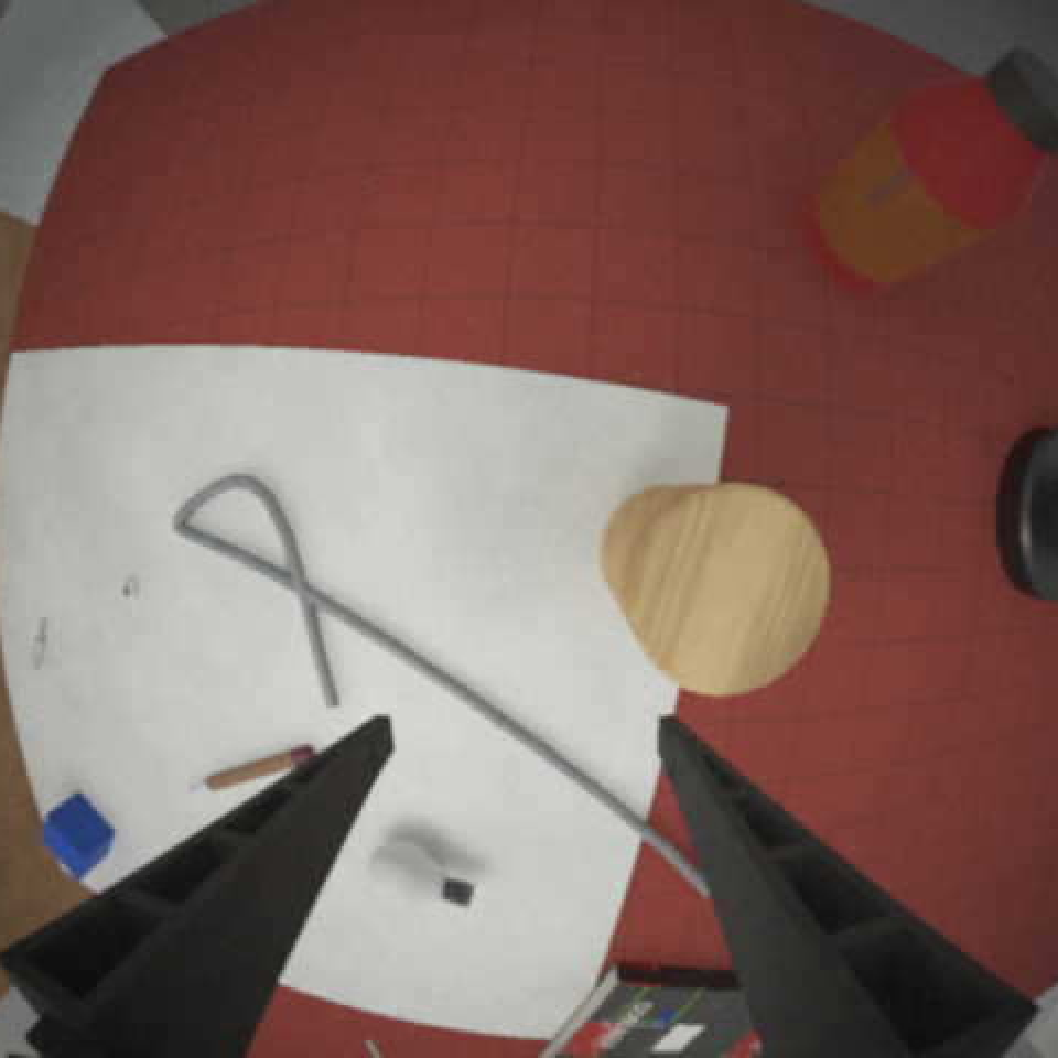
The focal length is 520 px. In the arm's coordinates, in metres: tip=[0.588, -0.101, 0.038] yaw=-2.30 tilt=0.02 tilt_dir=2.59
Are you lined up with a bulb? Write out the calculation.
Bulb: at (413, 878)
Where the gripper would land: (530, 677)
Offset right in the image ≈ -0.050 m
Offset up in the image ≈ -0.081 m
Image right, in the arm's axes = (cos(yaw), sin(yaw)) = (cos(-2.30), sin(-2.30)) = (-0.666, -0.746)
Image up, in the arm's axes = (-sin(yaw), cos(yaw)) = (0.746, -0.666)
Move = offset right * image right + offset up * image up = -0.050 * (-0.666, -0.746) + (-0.081) * (0.746, -0.666) = (-0.027, 0.091) m
Goal = tip + move = (0.588, -0.101) + (-0.027, 0.091) = (0.561, -0.010) m
Length of the move = sqrt((-0.027)^2 + 0.091^2) = 0.095 m
Lined up (within 0.02 m)? 0.095 >= 0.02, so no
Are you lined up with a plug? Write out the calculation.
Plug: at (40, 646)
Where the gripper would land: (530, 677)
Offset right in the image ≈ -0.279 m
Offset up in the image ≈ -0.005 m (measured in the arm's xy plane; from this camera angle, the point appears above the landing spot)
Image right, in the arm's axes = (cos(yaw), sin(yaw)) = (cos(-2.30), sin(-2.30)) = (-0.666, -0.746)
Image up, in the arm's axes = (-sin(yaw), cos(yaw)) = (0.746, -0.666)
Move = offset right * image right + offset up * image up = -0.279 * (-0.666, -0.746) + (-0.005) * (0.746, -0.666) = (0.182, 0.211) m
Goal = tip + move = (0.588, -0.101) + (0.182, 0.211) = (0.770, 0.110) m
Length of the move = sqrt(0.182^2 + 0.211^2) = 0.279 m
Lined up (within 0.02 m)? 0.279 >= 0.02, so no
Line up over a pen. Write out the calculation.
Pen: at (256, 770)
Where the gripper would land: (530, 677)
Offset right in the image ≈ -0.122 m
Offset up in the image ≈ -0.046 m
Image right, in the arm's axes = (cos(yaw), sin(yaw)) = (cos(-2.30), sin(-2.30)) = (-0.666, -0.746)
Image up, in the arm's axes = (-sin(yaw), cos(yaw)) = (0.746, -0.666)
Move = offset right * image right + offset up * image up = -0.122 * (-0.666, -0.746) + (-0.046) * (0.746, -0.666) = (0.047, 0.122) m
Goal = tip + move = (0.588, -0.101) + (0.047, 0.122) = (0.635, 0.021) m
Length of the move = sqrt(0.047^2 + 0.122^2) = 0.131 m
Lined up to begin with (within 0.02 m)? 0.131 >= 0.02, so no
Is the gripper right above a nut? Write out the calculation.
Nut: at (128, 589)
Where the gripper would land: (530, 677)
Offset right in the image ≈ -0.190 m
Offset up in the image ≈ 0.030 m
Image right, in the arm's axes = (cos(yaw), sin(yaw)) = (cos(-2.30), sin(-2.30)) = (-0.666, -0.746)
Image up, in the arm's axes = (-sin(yaw), cos(yaw)) = (0.746, -0.666)
Move = offset right * image right + offset up * image up = -0.190 * (-0.666, -0.746) + 0.030 * (0.746, -0.666) = (0.149, 0.122) m
Goal = tip + move = (0.588, -0.101) + (0.149, 0.122) = (0.737, 0.021) m
Length of the move = sqrt(0.149^2 + 0.122^2) = 0.193 m
Lined up (within 0.02 m)? 0.193 >= 0.02, so no
